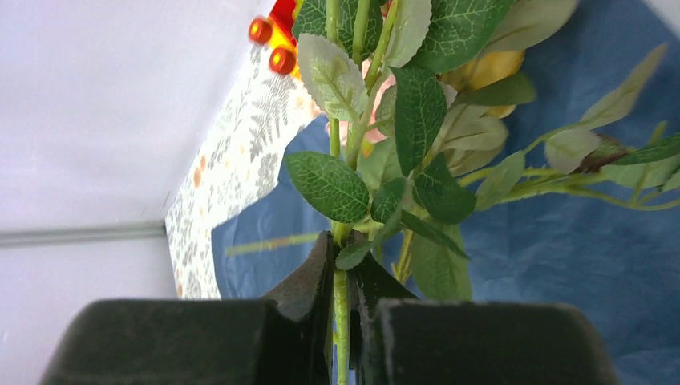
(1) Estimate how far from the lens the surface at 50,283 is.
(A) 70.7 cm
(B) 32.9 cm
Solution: A
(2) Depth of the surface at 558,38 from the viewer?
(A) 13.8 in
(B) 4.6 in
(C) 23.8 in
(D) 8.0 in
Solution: D
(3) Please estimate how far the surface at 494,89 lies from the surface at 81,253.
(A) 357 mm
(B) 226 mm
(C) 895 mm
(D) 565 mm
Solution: C
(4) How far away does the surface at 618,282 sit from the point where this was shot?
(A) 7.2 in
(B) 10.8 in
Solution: A
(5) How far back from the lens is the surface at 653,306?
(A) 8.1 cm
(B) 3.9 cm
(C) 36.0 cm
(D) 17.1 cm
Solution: D
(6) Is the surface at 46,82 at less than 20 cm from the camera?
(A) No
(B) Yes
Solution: A
